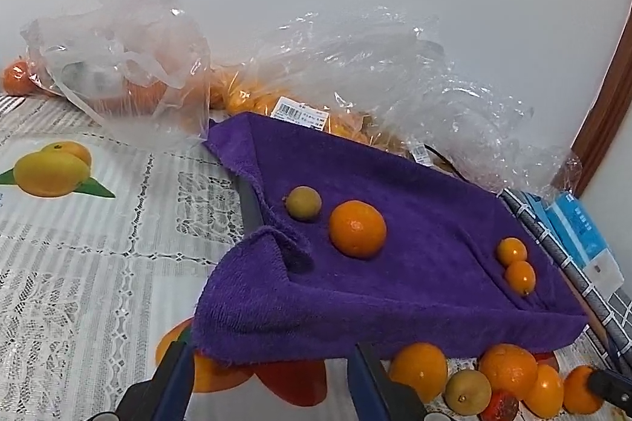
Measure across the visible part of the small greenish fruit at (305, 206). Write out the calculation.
Actual size ≈ 2.5 cm
Edges: (290, 191), (316, 217)
Size in pixels = √((316 − 290)² + (217 − 191)²) = 37 px
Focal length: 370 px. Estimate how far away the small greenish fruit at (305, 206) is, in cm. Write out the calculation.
Distance = focal length × actual size ÷ size in pixels = 370 × 2.5 ÷ 37 = 25.0 cm
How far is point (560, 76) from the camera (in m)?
0.474
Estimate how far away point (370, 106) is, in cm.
41.9
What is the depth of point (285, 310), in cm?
15.8
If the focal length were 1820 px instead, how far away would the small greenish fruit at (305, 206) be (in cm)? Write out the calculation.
Distance = focal length × actual size ÷ size in pixels = 1820 × 2.5 ÷ 37 = 123.0 cm
